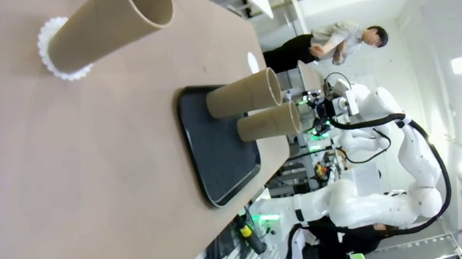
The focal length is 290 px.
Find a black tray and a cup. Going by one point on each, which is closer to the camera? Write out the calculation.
Black tray: at (225, 161), depth ~ 68.0 cm
Cup: at (257, 91), depth ~ 59.3 cm
Compare the depths: 59.3 < 68.0
Closer: cup
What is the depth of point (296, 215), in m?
1.099
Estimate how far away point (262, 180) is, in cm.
87.3
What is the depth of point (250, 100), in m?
0.609
